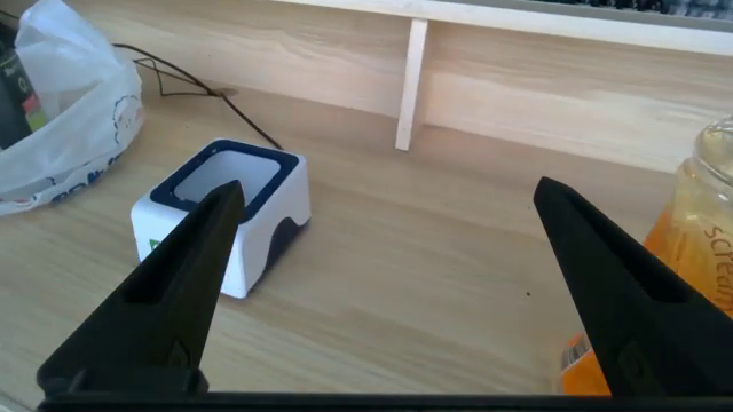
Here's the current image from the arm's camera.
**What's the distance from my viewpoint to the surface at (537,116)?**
0.51 m

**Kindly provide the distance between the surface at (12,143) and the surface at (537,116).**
0.66 m

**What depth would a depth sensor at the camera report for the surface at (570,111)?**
0.49 m

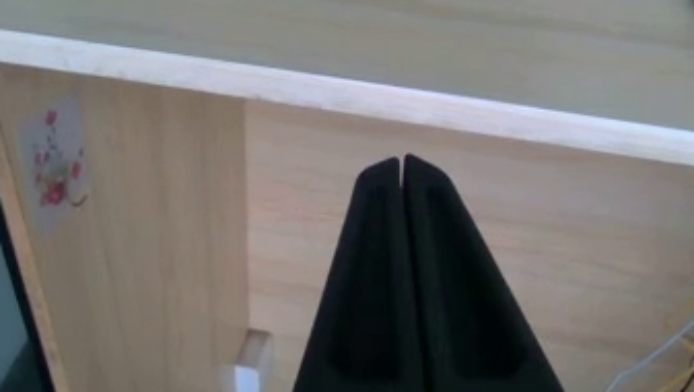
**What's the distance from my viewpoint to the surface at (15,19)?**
0.36 m

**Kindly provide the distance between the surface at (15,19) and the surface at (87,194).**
0.19 m

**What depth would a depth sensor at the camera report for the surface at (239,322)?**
1.08 m

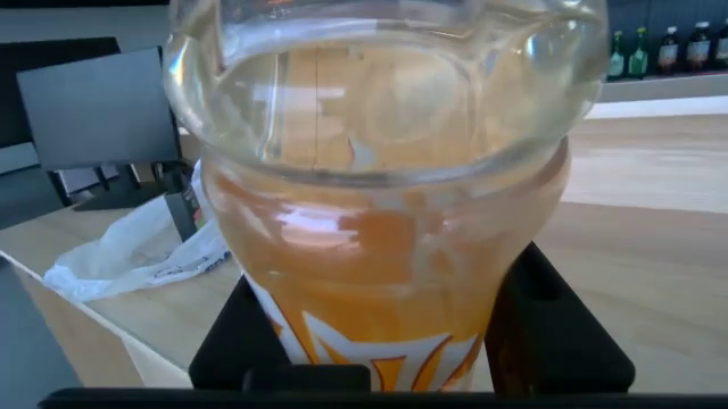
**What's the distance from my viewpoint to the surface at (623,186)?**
0.52 m

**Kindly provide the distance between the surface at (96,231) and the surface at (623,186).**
1.13 m

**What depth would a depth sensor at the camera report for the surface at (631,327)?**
0.34 m

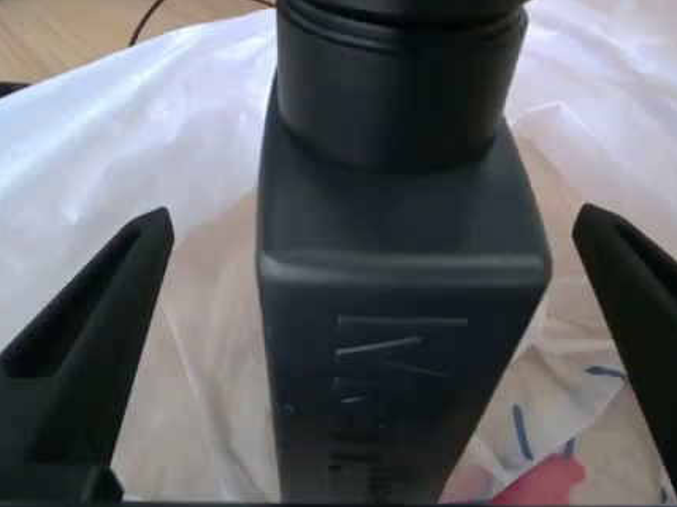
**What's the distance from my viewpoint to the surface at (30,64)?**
0.34 m

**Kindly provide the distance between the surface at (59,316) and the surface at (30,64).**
0.33 m

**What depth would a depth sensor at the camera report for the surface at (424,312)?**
0.06 m

